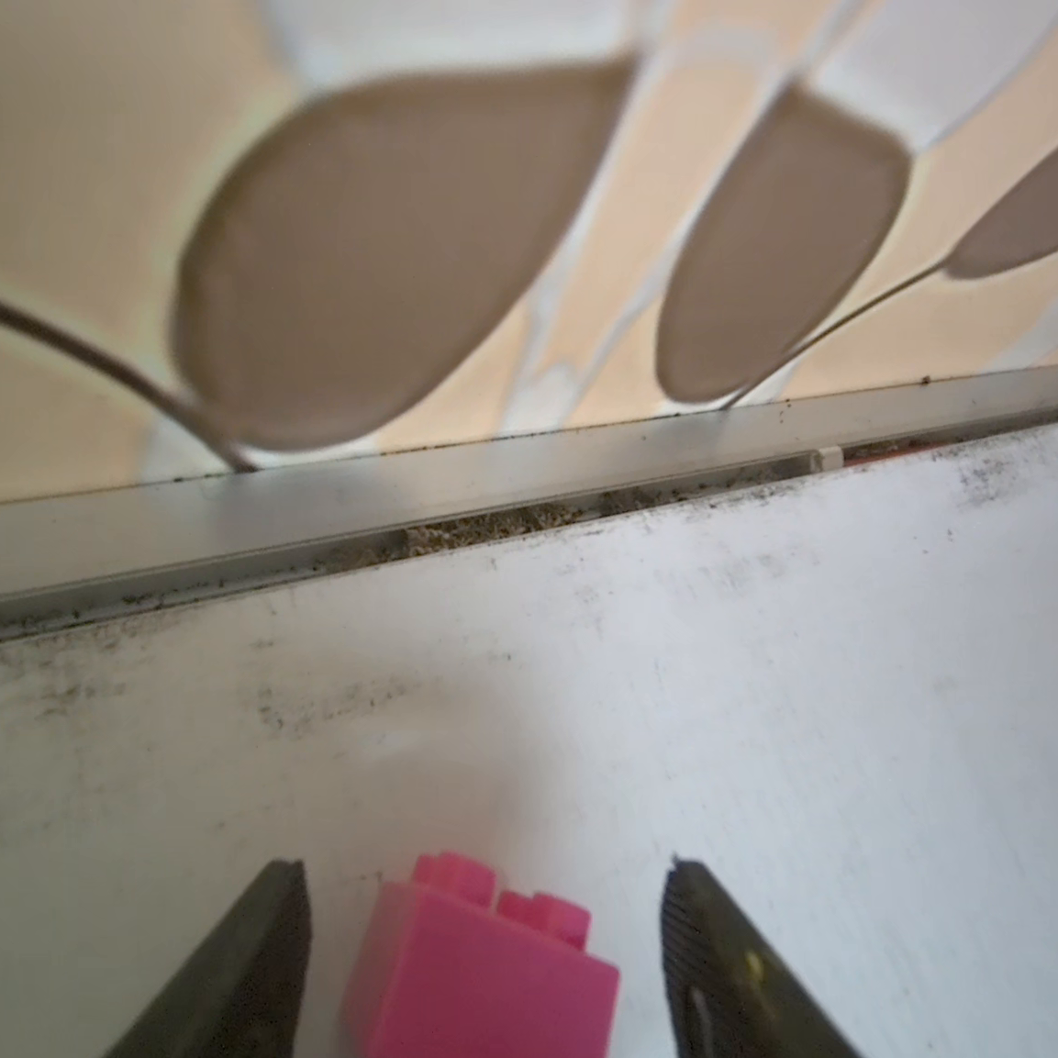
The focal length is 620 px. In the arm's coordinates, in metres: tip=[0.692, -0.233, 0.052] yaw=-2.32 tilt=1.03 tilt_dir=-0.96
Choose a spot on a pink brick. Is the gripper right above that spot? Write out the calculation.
Pink brick: at (495, 988)
Going straight down, the gripper lands at: (485, 893)
Offset right in the image ≈ -0.001 m
Offset up in the image ≈ -0.011 m
Image right, in the arm's axes = (cos(yaw), sin(yaw)) = (cos(-2.32), sin(-2.32)) = (-0.681, -0.732)
Image up, in the arm's axes = (-sin(yaw), cos(yaw)) = (0.732, -0.681)
Move = offset right × image right + offset up × image up = -0.001 × (-0.681, -0.732) + (-0.011) × (0.732, -0.681) = (-0.007, 0.008) m
Target = tip + move = (0.692, -0.233) + (-0.007, 0.008) = (0.685, -0.225) m
Length of the move = √((-0.007)² + 0.008²) = 0.011 m
Lined up (within 0.02 m)? 0.011 < 0.02, so yes
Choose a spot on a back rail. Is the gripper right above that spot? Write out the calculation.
Back rail: at (276, 540)
Going straight down, the gripper lands at: (485, 893)
Offset right in the image ≈ -0.041 m
Offset up in the image ≈ 0.066 m
Image right, in the arm's axes = (cos(yaw), sin(yaw)) = (cos(-2.32), sin(-2.32)) = (-0.681, -0.732)
Image up, in the arm's axes = (-sin(yaw), cos(yaw)) = (0.732, -0.681)
Move = offset right × image right + offset up × image up = -0.041 × (-0.681, -0.732) + 0.066 × (0.732, -0.681) = (0.076, -0.015) m
Target = tip + move = (0.692, -0.233) + (0.076, -0.015) = (0.768, -0.248) m
Length of the move = √(0.076² + (-0.015)²) = 0.077 m
Lined up (within 0.02 m)? 0.077 ≥ 0.02, so no
